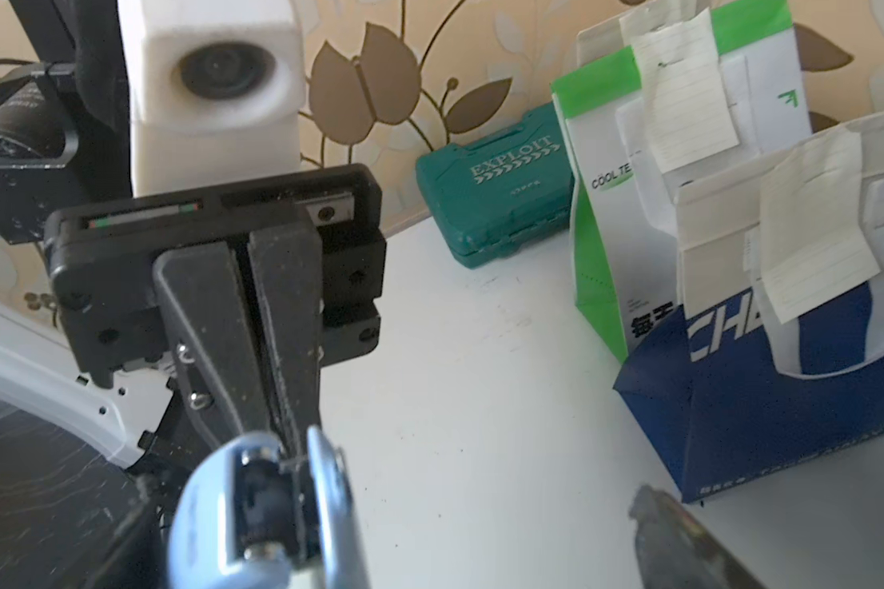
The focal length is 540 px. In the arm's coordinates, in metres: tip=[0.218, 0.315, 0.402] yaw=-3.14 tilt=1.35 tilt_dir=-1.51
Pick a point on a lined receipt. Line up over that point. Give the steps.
Lined receipt: pixel (816, 253)
Spot straight below the gripper: (392, 531)
Gap right in the image ≈ 0.214 m
Gap up in the image ≈ 0.203 m
Image right, in the arm's axes = (cos(yaw), sin(yaw)) = (cos(-3.14), sin(-3.14)) = (-1.000, -0.002)
Image up, in the arm's axes = (-sin(yaw), cos(yaw)) = (0.002, -1.000)
Move = gap right × image right + gap up × image up = 0.214 × (-1.000, -0.002) + 0.203 × (0.002, -1.000) = (-0.214, -0.203) m
Goal = tip + move = (0.218, 0.315) + (-0.214, -0.203) = (0.004, 0.112) m
Length of the move = √((-0.214)² + (-0.203)²) = 0.295 m
Lined up to begin with (within 0.02 m)? 0.295 ≥ 0.02, so no
